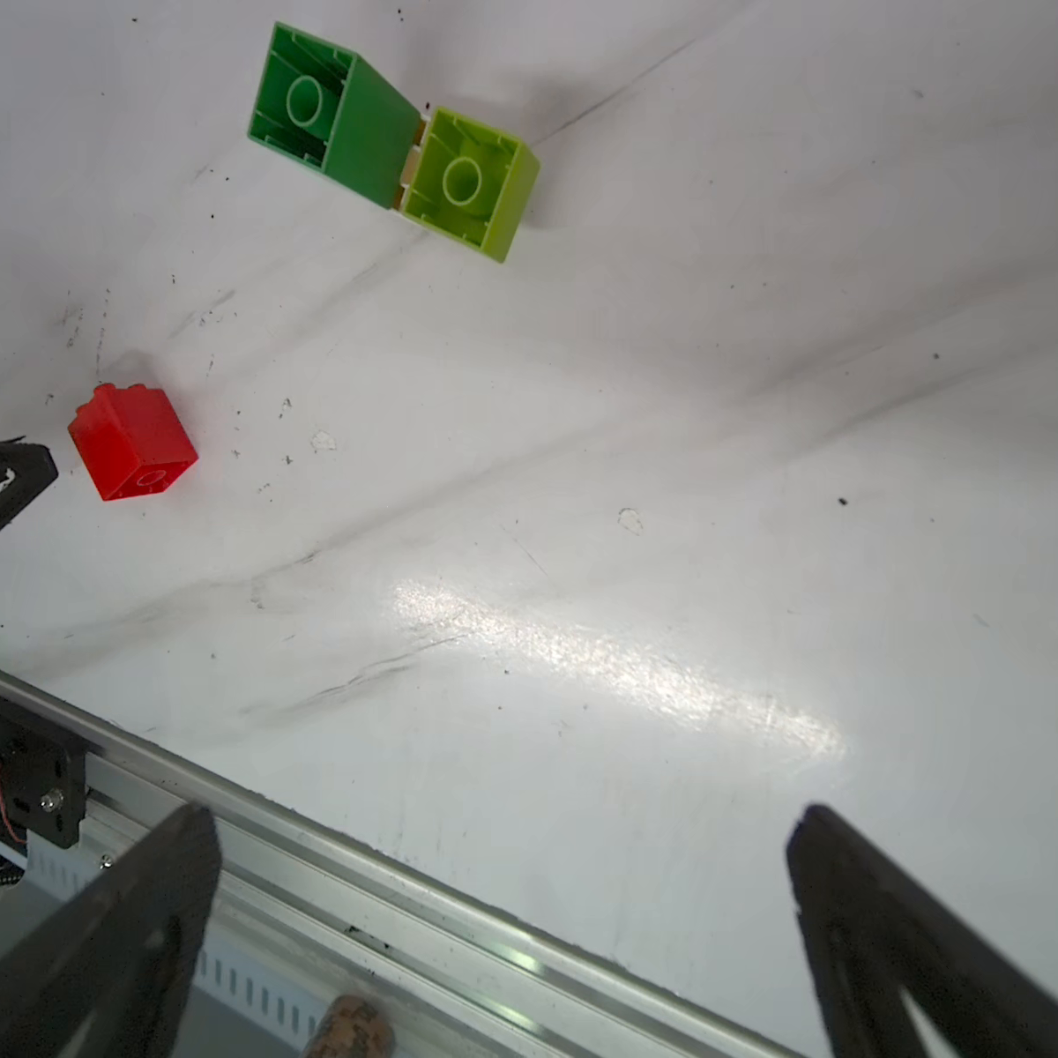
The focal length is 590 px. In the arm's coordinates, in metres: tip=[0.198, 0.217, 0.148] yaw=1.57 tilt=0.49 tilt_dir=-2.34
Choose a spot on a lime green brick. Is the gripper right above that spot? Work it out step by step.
Lime green brick: at (475, 174)
Going straight down, the gripper lands at: (636, 604)
Offset right in the picture ≈ -0.050 m
Offset up in the picture ≈ 0.136 m
Picture right, in the arm's axes = (cos(yaw), sin(yaw)) = (cos(1.57), sin(1.57)) = (0.001, 1.000)
Picture up, in the arm's axes = (-sin(yaw), cos(yaw)) = (-1.000, 0.001)
Move = offset right × picture right + offset up × picture up = -0.050 × (0.001, 1.000) + 0.136 × (-1.000, 0.001) = (-0.136, -0.050) m
New position = tip + move = (0.198, 0.217) + (-0.136, -0.050) = (0.062, 0.167) m
Length of the move = √((-0.136)² + (-0.050)²) = 0.145 m
Lined up (within 0.02 m)? 0.145 ≥ 0.02, so no
